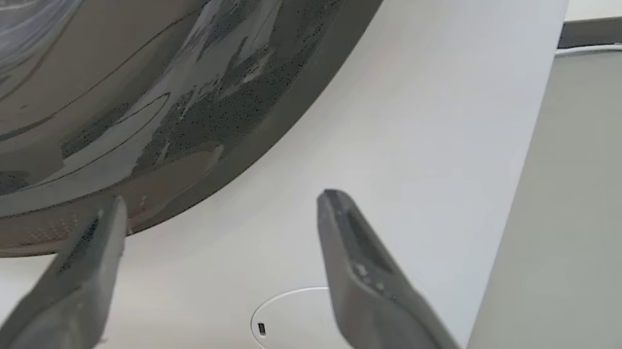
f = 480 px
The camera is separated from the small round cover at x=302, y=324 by 363mm.
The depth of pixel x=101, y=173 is 213mm.
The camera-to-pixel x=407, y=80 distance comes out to 215mm.
